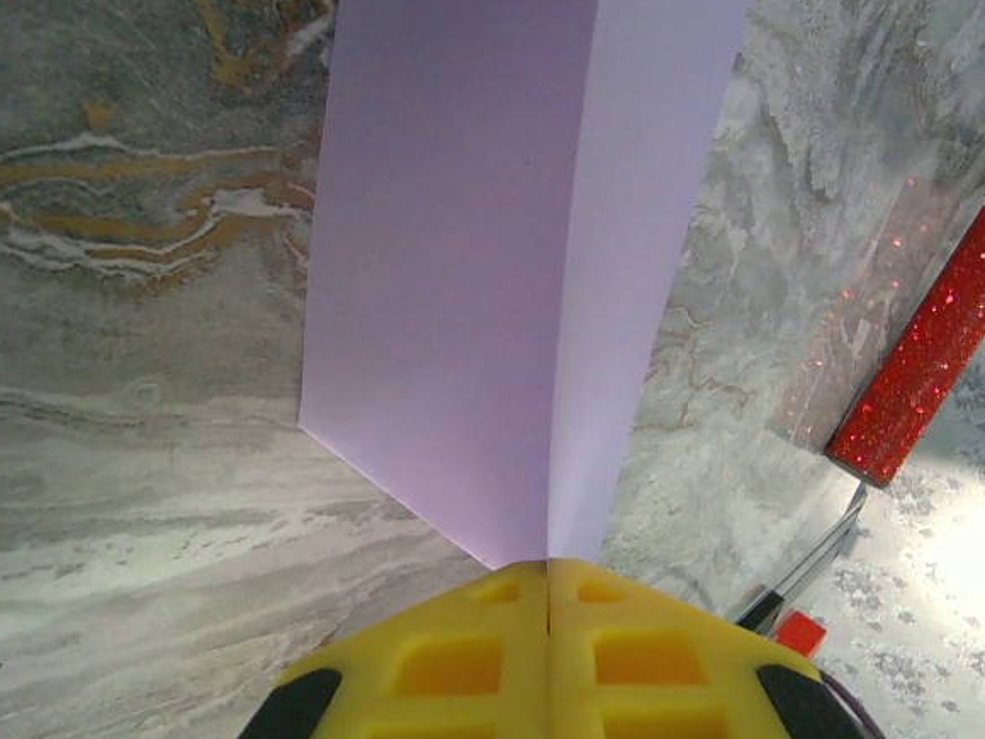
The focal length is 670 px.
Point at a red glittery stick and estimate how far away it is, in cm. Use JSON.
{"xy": [950, 327], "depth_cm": 38.9}
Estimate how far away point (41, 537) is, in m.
0.082
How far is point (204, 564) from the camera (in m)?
0.102
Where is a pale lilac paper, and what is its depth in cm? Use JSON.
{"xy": [454, 301], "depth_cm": 8.5}
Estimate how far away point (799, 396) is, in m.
0.310
